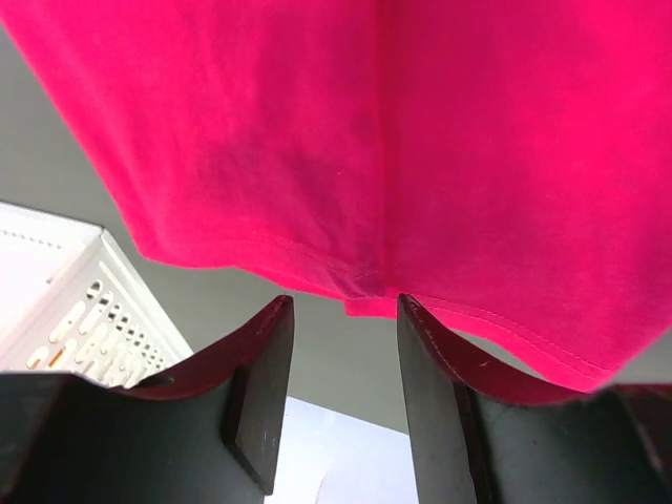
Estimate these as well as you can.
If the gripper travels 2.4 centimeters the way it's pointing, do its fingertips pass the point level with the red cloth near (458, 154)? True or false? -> true
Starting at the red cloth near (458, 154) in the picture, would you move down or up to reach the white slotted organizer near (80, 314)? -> down
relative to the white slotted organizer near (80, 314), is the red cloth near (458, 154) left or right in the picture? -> right
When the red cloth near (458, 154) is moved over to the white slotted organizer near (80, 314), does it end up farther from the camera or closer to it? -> farther
